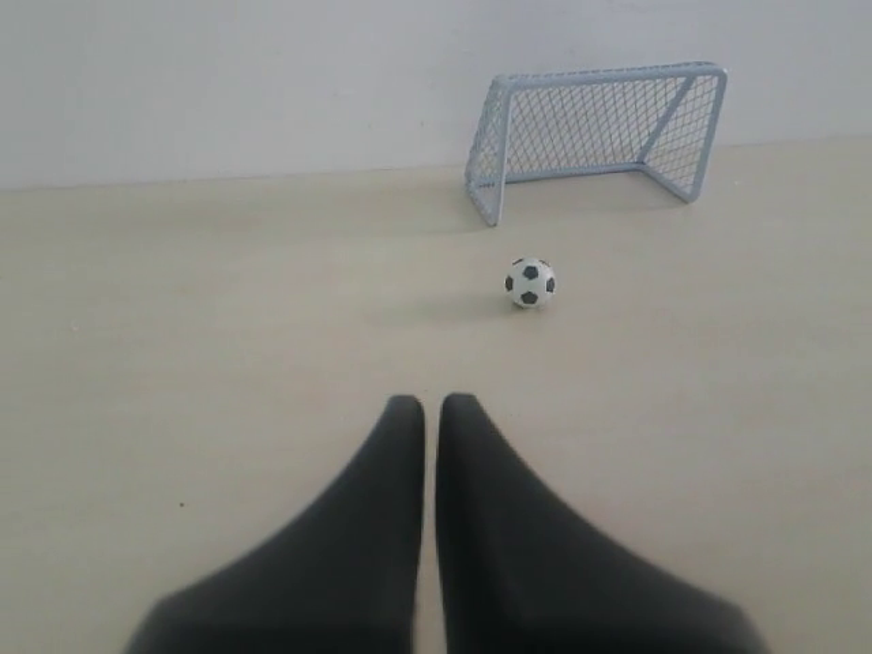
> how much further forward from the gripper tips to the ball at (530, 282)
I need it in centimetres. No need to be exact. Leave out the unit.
35
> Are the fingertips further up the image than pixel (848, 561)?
yes
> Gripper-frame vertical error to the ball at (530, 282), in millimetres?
86 down
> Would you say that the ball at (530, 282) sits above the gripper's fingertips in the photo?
yes
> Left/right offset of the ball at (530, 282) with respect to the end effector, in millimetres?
67 to the right
